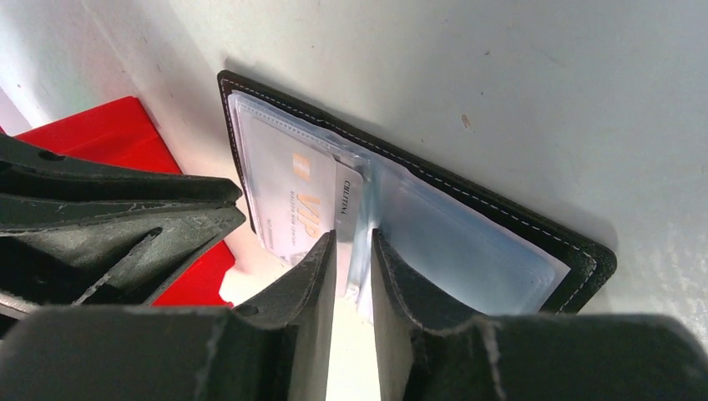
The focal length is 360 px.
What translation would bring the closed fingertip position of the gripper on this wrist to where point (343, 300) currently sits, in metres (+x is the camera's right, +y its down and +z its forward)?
(-0.006, 0.040, 0.055)

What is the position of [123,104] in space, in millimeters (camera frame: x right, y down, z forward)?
(-157, -65, 239)

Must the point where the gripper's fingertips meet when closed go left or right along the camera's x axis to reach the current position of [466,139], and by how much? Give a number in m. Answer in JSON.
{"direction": "right", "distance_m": 0.033}

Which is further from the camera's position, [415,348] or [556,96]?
[556,96]

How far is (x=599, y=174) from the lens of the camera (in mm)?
85

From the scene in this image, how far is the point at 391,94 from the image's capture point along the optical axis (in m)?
0.11

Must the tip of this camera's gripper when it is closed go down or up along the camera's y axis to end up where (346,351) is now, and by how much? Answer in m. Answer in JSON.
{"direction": "down", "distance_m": 0.088}

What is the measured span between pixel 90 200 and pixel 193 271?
0.395ft

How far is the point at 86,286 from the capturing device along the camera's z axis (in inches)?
5.95

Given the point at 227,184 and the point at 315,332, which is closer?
the point at 315,332

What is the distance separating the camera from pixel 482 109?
0.10 meters

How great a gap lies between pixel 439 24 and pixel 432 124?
0.091ft

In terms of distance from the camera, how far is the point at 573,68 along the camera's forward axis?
77 mm

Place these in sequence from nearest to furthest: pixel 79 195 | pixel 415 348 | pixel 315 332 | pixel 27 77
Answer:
pixel 415 348 → pixel 315 332 → pixel 79 195 → pixel 27 77

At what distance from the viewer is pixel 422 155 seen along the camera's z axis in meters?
0.12

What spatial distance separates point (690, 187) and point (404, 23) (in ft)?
0.25

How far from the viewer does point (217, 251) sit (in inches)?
11.12

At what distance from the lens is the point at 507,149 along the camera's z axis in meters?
0.10

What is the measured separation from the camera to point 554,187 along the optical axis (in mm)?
94

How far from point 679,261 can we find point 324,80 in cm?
11.2

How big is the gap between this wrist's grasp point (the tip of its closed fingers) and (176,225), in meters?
0.08

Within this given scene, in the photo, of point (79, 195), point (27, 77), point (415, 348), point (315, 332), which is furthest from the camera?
point (27, 77)

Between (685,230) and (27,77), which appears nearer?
(685,230)

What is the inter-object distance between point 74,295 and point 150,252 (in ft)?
0.11

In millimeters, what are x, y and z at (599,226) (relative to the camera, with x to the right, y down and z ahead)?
(62, 7, 92)

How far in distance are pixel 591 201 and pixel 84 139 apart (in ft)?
0.87

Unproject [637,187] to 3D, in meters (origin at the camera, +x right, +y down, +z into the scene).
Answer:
(0.064, -0.003, 0.081)
